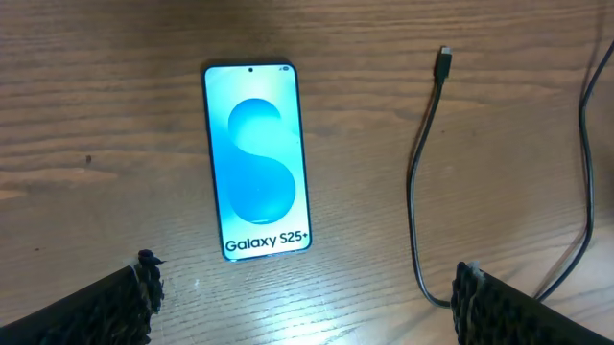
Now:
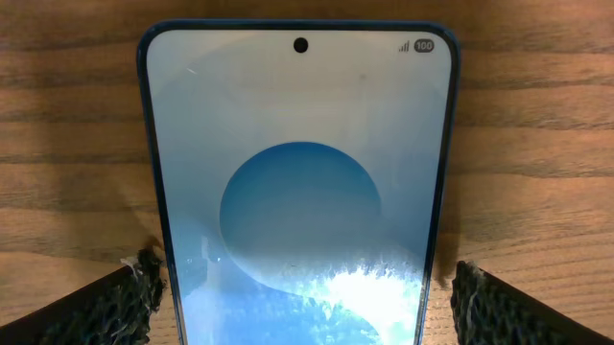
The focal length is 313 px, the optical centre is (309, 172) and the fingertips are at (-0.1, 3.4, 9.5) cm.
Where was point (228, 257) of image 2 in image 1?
[232, 141]
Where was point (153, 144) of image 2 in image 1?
[206, 104]
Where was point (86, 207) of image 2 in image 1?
[178, 130]
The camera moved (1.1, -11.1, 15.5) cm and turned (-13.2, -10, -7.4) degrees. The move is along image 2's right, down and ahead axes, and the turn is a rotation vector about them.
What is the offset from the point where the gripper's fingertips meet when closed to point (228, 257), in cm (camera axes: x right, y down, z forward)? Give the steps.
In image 1: (232, 141)
Lens distortion: small
Without the rotation = (232, 141) rotated by (13.2, 10, 7.4) degrees = (295, 60)
Parallax in y = 60 - 257 = -197 px
Pixels from centre = 60 - 172 = -112 px
Depth = (focal length * move down - pixels from centre * move ahead) / parallax = (313 * (-11.1) - (-112) * 15.5) / (-197) = (-3474.3 - (-1736)) / (-197) = -1738.3 / (-197) = 8.8 cm
Right of the camera = (x - centre x) * depth / focal length = (228 - 309) * 8.8 / 313 = -2.3 cm
Down from the camera = (y - centre y) * depth / focal length = (257 - 172) * 8.8 / 313 = 2.4 cm
From the fingertips = (right, down, depth) - fingertips = (-2.3, 2.4, 8.8) - (-0.1, 3.4, 9.5) = (-2.2, -1.0, -0.7) cm
Between the fingers? maybe
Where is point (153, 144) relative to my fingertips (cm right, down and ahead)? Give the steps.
In image 1: (206, 104)
Lens distortion: small
Without the rotation = (206, 104) rotated by (13.2, 10, 7.4) degrees = (273, 17)
Parallax in y = 17 - 144 = -127 px
Pixels from centre = 17 - 172 = -155 px
Depth = (focal length * move down - pixels from centre * move ahead) / parallax = (313 * (-11.1) - (-155) * 15.5) / (-127) = (-3474.3 - (-2402.5)) / (-127) = -1071.8 / (-127) = 8.4 cm
Right of the camera = (x - centre x) * depth / focal length = (153 - 309) * 8.4 / 313 = -4.2 cm
Down from the camera = (y - centre y) * depth / focal length = (144 - 172) * 8.4 / 313 = -0.8 cm
From the fingertips = (right, down, depth) - fingertips = (-4.2, -0.8, 8.4) - (-0.1, 3.4, 9.5) = (-4.1, -4.2, -1.1) cm
Between the fingers? no
